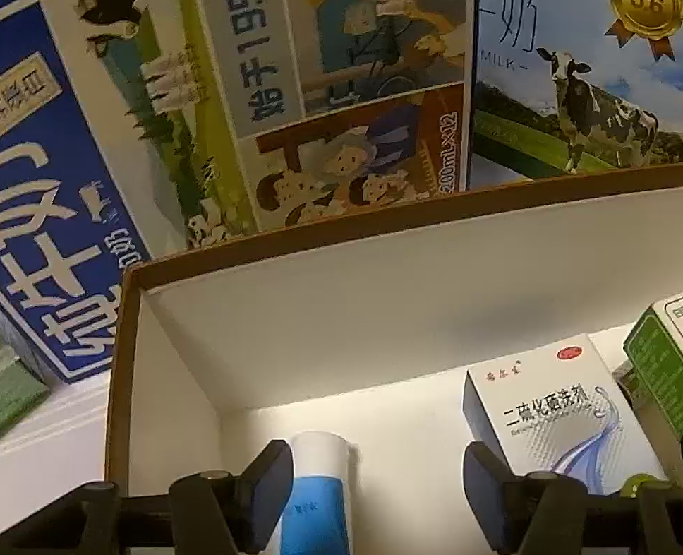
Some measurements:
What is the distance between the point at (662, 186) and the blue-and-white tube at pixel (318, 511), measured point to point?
Approximately 20.9 centimetres.
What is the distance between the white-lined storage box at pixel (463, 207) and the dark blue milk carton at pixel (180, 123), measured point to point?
Approximately 12.6 centimetres.
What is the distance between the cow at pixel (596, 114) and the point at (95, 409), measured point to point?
Approximately 36.2 centimetres.
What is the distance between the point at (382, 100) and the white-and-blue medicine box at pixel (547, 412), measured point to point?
Approximately 16.4 centimetres.
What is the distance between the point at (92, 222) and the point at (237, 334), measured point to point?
Approximately 9.2 centimetres.
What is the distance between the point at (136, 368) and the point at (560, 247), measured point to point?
Approximately 17.9 centimetres.
